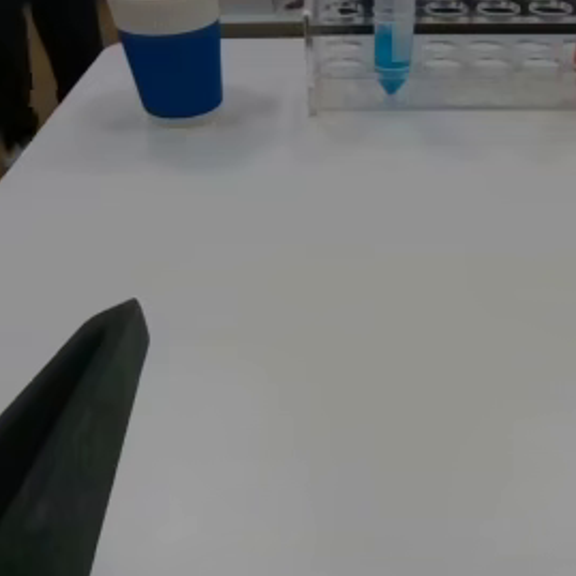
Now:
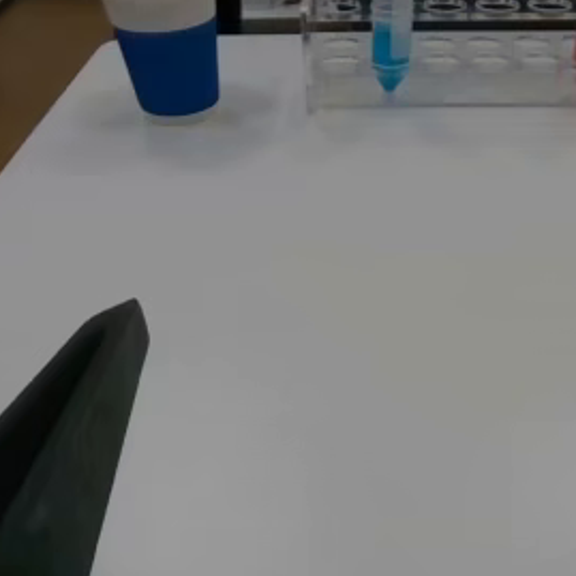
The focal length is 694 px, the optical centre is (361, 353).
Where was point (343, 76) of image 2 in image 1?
[345, 78]
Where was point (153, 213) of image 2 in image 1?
[156, 214]
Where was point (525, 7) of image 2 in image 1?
[526, 11]
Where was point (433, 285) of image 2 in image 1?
[434, 286]
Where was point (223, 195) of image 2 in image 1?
[226, 197]
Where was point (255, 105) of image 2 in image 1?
[259, 108]
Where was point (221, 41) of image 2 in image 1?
[225, 44]
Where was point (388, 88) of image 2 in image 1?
[390, 91]
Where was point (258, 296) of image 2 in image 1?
[260, 297]
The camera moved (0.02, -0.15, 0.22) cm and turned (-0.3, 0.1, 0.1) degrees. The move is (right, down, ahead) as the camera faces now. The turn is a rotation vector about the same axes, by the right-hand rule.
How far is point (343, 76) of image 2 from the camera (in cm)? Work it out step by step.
Match in image 1: (345, 78)
Lens distortion: small
Corrected for the turn = (345, 78) rotated by (0.3, -0.1, -0.1) degrees = (343, 74)
Parallax in y = 74 − 76 = -2 px, too small to triangulate
Depth ≈ 50.2 cm
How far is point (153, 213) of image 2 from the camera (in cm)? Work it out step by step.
Match in image 1: (156, 214)
Lens distortion: small
Corrected for the turn = (156, 214) rotated by (0.3, -0.1, -0.1) degrees = (154, 211)
Parallax in y = 211 − 213 = -2 px, too small to triangulate
Depth ≈ 41.3 cm
